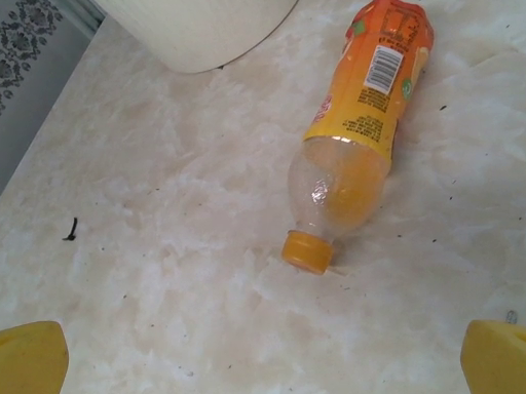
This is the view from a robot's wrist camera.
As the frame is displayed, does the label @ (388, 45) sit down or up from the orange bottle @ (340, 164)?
up
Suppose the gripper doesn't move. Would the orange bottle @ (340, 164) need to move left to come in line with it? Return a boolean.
true
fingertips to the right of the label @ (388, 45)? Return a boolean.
false
